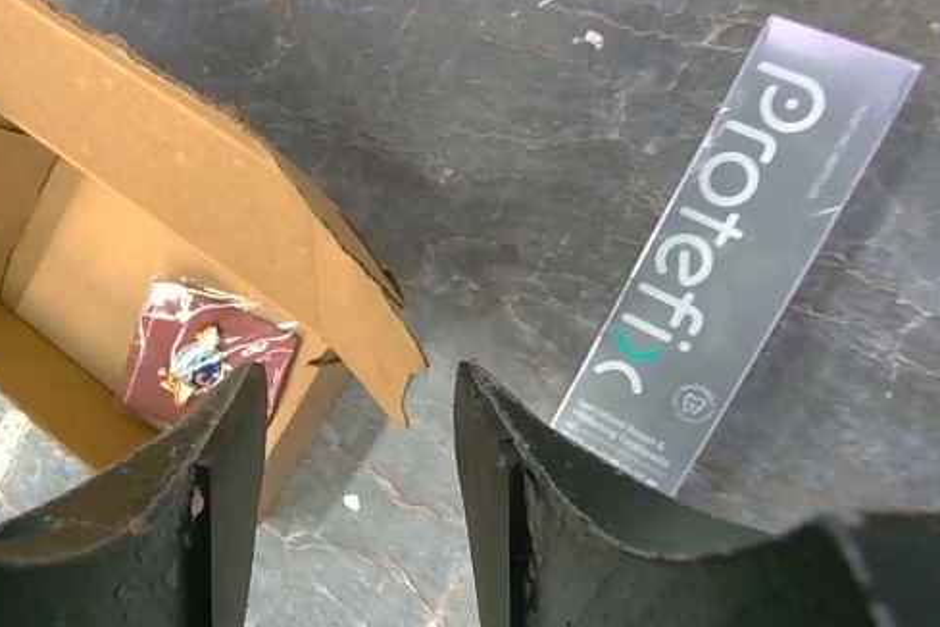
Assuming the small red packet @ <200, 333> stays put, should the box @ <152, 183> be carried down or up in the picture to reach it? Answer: Down
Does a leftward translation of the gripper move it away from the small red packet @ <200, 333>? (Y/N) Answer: N
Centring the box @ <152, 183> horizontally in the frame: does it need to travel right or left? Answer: Right
